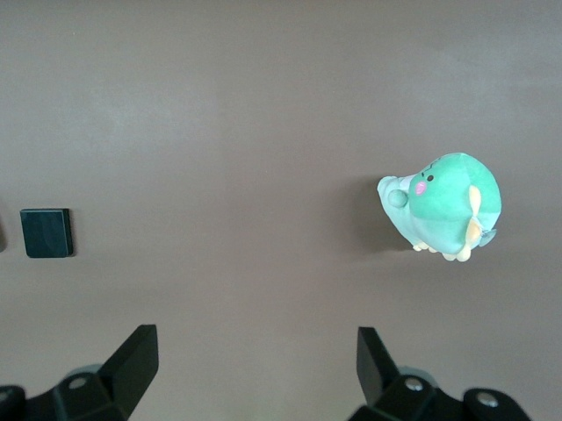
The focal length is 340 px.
Q: wrist view, how much up or down to line the jaws with the plush at (443,208), in metres?
A: 0.037 up
Q: Left or right of the claw is the plush at (443,208)?
A: right
Q: I need the approach-axis distance from the fingertips to the plush at (443,208). Give it in metres.
A: 0.237
